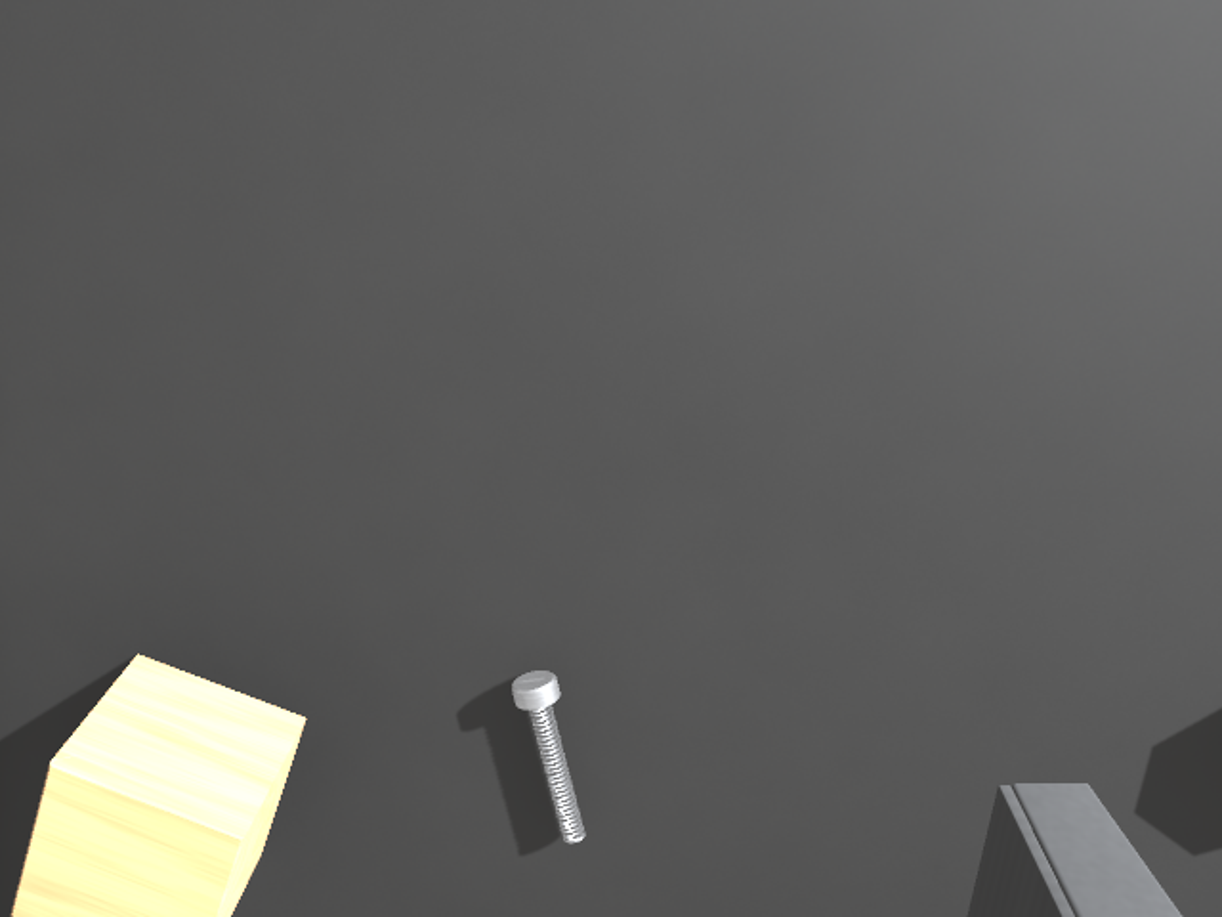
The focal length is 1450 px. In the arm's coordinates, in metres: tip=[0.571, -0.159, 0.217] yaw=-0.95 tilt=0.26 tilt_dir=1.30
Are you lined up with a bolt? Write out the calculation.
Bolt: pixel (539, 703)
Going straight down, the gripper lands at: (597, 334)
Error right in the image ≈ -0.009 m
Error up in the image ≈ -0.075 m
Image right, in the arm's axes = (cos(yaw), sin(yaw)) = (cos(-0.95), sin(-0.95)) = (0.582, -0.813)
Image up, in the arm's axes = (-sin(yaw), cos(yaw)) = (0.813, 0.582)
Move = error right × image right + error up × image up = -0.009 × (0.582, -0.813) + (-0.075) × (0.813, 0.582) = (-0.066, -0.036) m
Target = tip + move = (0.571, -0.159) + (-0.066, -0.036) = (0.505, -0.195) m
Distance to move = √((-0.066)² + (-0.036)²) = 0.075 m
Lined up (within 0.02 m)? 0.075 ≥ 0.02, so no
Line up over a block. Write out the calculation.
Block: pixel (157, 801)
Going straight down, the gripper lands at: (597, 334)
Error right in the image ≈ -0.078 m
Error up in the image ≈ -0.081 m
Image right, in the arm's axes = (cos(yaw), sin(yaw)) = (cos(-0.95), sin(-0.95)) = (0.582, -0.813)
Image up, in the arm's axes = (-sin(yaw), cos(yaw)) = (0.813, 0.582)
Move = error right × image right + error up × image up = -0.078 × (0.582, -0.813) + (-0.081) × (0.813, 0.582) = (-0.111, 0.016) m
Target = tip + move = (0.571, -0.159) + (-0.111, 0.016) = (0.460, -0.143) m
Distance to move = √((-0.111)² + 0.016²) = 0.112 m
Lined up before moving (within 0.02 m)? 0.112 ≥ 0.02, so no
